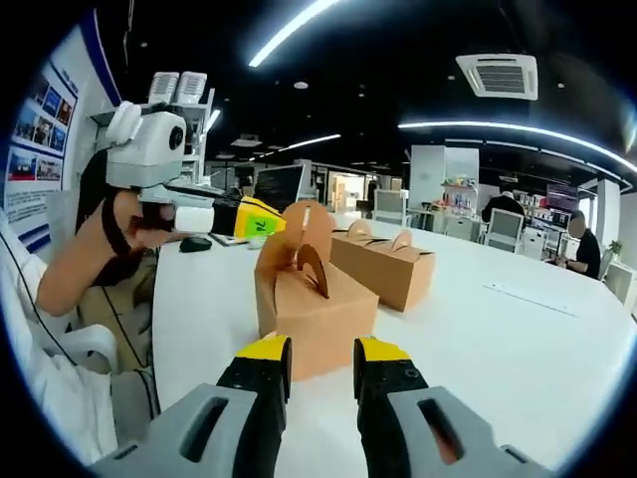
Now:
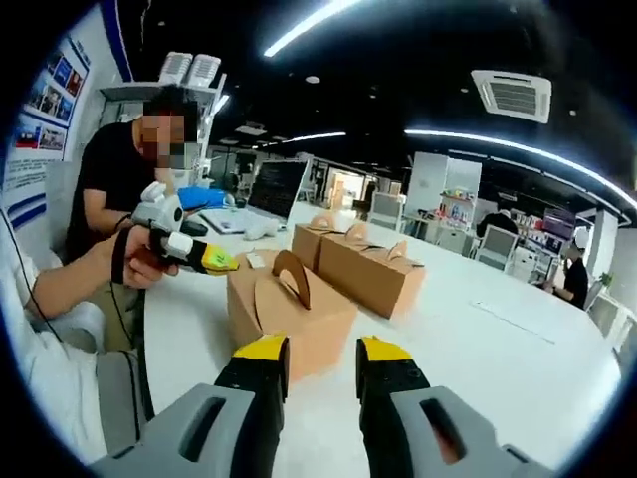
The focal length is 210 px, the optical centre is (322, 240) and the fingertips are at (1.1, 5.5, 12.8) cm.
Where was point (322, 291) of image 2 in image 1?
[339, 279]
